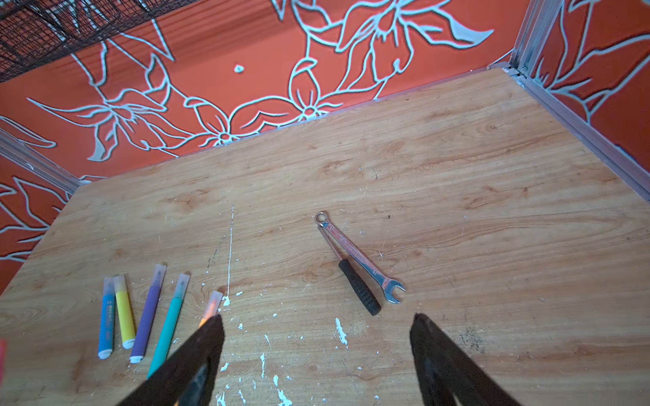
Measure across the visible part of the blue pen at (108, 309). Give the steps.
True size: about 12.9 cm
Opposite edges: (104, 358), (111, 278)
Size in pixels = sqrt((111 - 104)^2 + (358 - 278)^2) = 80 px
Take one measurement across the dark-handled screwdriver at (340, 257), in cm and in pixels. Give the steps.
True size: about 14.2 cm
Opposite edges: (319, 226), (377, 313)
Size in pixels = sqrt((377 - 319)^2 + (313 - 226)^2) = 105 px
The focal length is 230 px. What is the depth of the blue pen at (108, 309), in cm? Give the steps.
Distance from the camera = focal length * true size / size in pixels = 230 * 12.9 / 80 = 37.1 cm
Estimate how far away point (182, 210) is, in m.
0.48
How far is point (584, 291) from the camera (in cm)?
23.5
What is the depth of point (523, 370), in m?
0.21
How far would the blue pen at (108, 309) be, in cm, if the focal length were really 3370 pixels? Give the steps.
Distance from the camera = focal length * true size / size in pixels = 3370 * 12.9 / 80 = 543.4 cm
